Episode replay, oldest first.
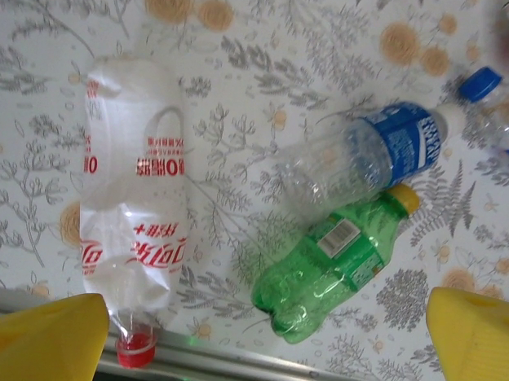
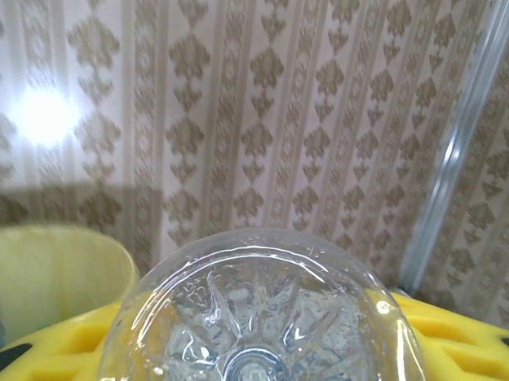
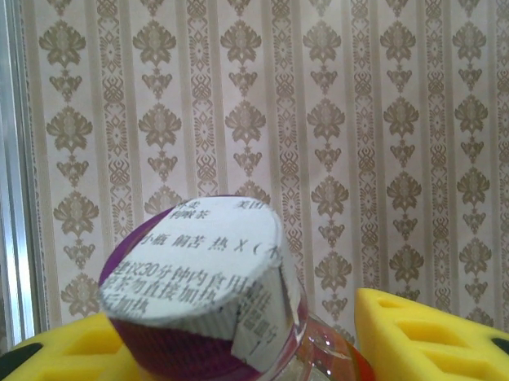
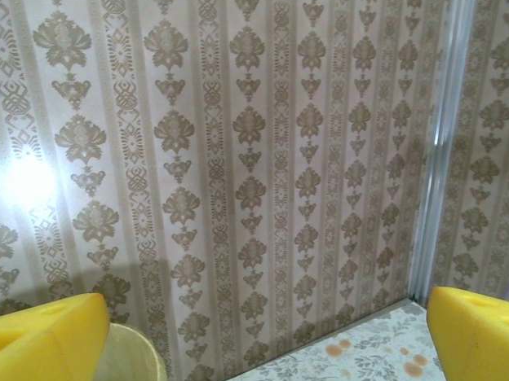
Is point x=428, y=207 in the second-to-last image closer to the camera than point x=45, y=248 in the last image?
No
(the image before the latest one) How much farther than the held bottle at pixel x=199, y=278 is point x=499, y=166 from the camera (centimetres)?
54.1 cm
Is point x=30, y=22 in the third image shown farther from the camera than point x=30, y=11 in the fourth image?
Yes
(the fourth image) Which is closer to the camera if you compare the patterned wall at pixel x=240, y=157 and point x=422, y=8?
The patterned wall at pixel x=240, y=157
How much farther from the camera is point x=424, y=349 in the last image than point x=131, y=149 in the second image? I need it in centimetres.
24.0 cm
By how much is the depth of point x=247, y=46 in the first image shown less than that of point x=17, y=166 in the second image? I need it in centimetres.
20.7 cm
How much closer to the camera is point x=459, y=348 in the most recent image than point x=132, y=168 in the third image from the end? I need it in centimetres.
47.6 cm
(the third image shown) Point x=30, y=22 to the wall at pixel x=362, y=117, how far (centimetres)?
56.0 cm
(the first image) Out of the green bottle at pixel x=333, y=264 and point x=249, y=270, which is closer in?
The green bottle at pixel x=333, y=264
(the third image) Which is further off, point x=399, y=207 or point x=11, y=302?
Point x=399, y=207
